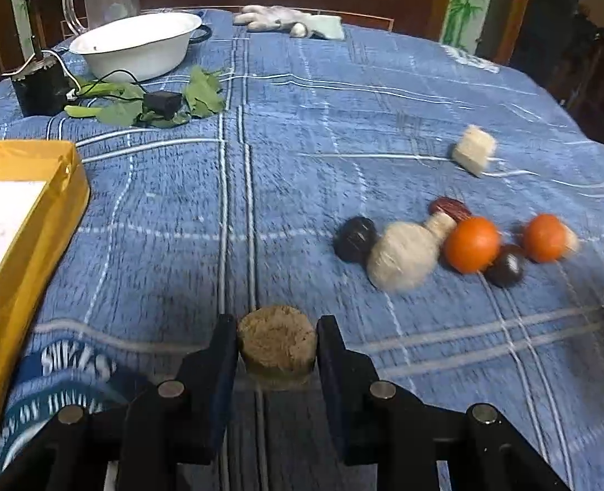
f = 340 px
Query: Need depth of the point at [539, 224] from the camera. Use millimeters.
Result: 195 millimeters.
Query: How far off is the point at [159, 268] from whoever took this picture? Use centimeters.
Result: 16.8 centimeters.
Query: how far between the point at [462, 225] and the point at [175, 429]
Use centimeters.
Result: 17.3 centimeters.
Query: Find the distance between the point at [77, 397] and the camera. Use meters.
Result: 0.112 meters.
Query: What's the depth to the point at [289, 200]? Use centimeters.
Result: 20.8 centimeters.
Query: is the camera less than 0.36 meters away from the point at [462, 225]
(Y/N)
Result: Y.
